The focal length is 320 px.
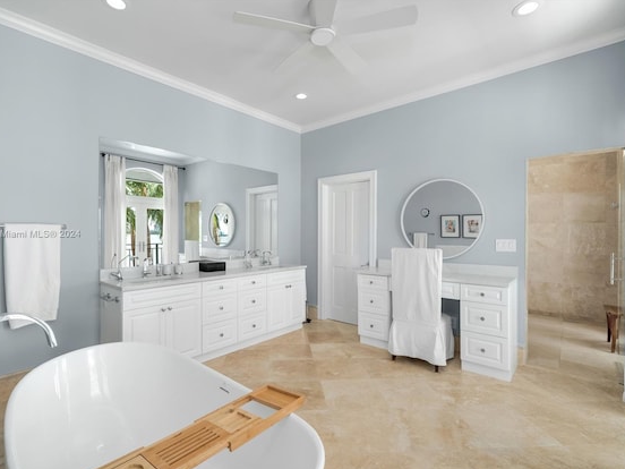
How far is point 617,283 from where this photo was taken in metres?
4.01

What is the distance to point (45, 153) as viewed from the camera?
2493 millimetres

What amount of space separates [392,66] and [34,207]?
3.43 m

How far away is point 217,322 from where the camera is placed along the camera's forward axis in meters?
3.22

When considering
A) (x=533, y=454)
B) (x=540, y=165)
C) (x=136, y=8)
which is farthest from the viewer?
(x=540, y=165)

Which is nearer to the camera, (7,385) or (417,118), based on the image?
(7,385)

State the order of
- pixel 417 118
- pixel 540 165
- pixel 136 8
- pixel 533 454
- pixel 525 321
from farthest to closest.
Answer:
pixel 540 165 > pixel 417 118 > pixel 525 321 > pixel 136 8 > pixel 533 454

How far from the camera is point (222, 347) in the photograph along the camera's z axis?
10.7 feet

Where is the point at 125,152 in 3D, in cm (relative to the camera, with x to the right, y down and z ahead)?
(-183, -80, 299)

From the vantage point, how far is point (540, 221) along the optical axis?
15.9 ft

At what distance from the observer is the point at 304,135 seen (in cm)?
495

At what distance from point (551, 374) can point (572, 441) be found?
1091 millimetres

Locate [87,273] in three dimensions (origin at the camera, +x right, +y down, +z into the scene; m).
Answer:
(-2.01, 0.35, 2.73)

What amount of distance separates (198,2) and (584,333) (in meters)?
5.45

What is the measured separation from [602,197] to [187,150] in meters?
5.36

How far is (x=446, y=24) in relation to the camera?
2.58 meters

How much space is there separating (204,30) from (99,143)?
1.38 meters

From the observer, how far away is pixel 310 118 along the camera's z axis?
460 centimetres

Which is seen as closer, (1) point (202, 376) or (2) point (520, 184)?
(1) point (202, 376)

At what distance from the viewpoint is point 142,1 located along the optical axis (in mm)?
2221

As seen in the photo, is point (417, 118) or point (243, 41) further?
point (417, 118)

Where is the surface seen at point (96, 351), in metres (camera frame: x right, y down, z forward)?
(-1.41, 0.76, 2.00)

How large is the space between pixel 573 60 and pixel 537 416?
2.99 m
